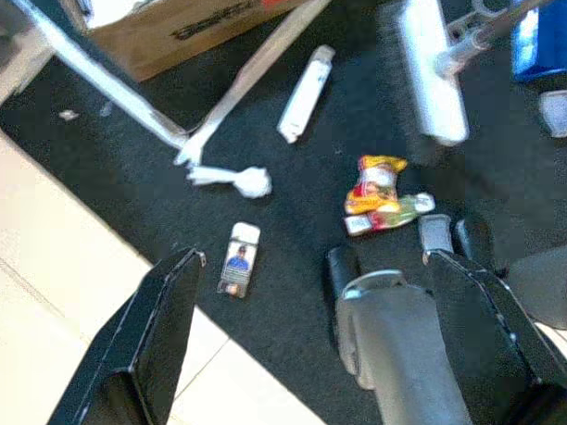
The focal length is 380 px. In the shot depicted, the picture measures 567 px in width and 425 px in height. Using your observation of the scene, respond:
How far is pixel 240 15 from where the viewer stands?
0.595 m

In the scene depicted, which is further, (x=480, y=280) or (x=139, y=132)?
(x=139, y=132)

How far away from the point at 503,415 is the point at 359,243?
60.3 cm

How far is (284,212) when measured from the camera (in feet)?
2.193

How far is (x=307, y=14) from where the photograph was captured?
0.656 m

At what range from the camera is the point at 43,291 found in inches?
27.61

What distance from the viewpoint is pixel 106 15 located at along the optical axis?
1.764 ft

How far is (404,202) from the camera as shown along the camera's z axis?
2.127ft

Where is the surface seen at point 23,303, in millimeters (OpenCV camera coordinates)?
(-487, 170, 704)

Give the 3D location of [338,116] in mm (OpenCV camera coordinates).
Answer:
(98, -172, 661)

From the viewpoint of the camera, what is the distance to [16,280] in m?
0.703

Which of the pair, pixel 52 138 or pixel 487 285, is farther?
pixel 52 138

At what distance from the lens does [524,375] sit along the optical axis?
0.064 metres

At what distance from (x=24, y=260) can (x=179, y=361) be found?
76.5cm

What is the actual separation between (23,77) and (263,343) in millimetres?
649

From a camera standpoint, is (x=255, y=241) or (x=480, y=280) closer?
(x=480, y=280)

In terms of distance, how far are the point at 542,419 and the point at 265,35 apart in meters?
0.695

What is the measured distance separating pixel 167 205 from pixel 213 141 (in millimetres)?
142

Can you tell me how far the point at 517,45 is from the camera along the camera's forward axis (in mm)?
653

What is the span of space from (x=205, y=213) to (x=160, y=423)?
1.967ft

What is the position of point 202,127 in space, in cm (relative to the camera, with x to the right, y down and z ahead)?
(-14.4, -15.3, 66.8)
